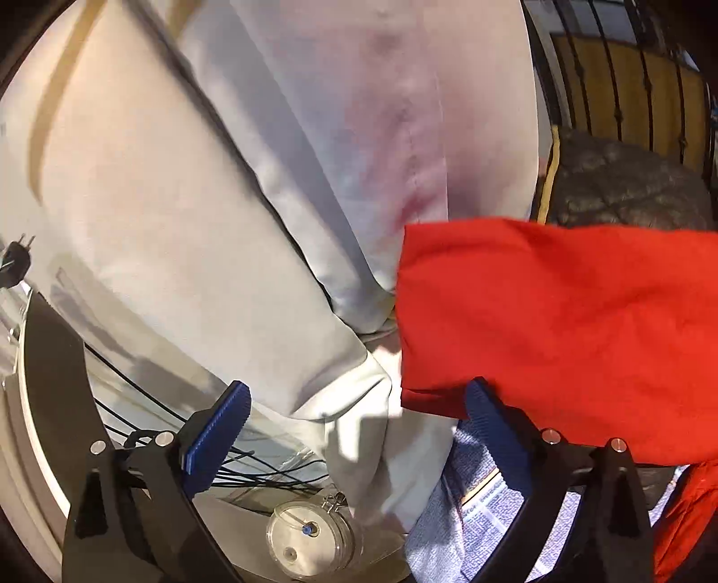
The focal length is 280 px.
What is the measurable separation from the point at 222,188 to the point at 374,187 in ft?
0.284

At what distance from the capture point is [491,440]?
0.279ft

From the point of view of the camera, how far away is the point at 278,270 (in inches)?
7.14

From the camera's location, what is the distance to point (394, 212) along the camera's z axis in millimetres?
164

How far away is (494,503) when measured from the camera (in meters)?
0.201

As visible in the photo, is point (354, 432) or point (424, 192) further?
point (354, 432)

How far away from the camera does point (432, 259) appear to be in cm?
17.1

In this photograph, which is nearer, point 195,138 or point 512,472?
point 512,472

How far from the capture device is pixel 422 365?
0.177 m

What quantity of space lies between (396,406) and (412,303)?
163 mm

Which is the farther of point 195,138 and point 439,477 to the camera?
point 439,477

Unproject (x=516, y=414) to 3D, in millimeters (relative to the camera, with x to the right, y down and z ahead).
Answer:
(55, 39, 80)

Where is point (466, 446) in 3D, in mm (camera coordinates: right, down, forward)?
(115, 154, 250)

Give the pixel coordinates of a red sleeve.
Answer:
(560,323)

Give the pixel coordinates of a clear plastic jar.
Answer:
(310, 538)

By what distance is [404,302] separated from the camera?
0.610 feet

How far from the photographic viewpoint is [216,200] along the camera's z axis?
5.31 inches

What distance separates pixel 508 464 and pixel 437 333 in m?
0.104

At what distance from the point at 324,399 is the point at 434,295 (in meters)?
0.158
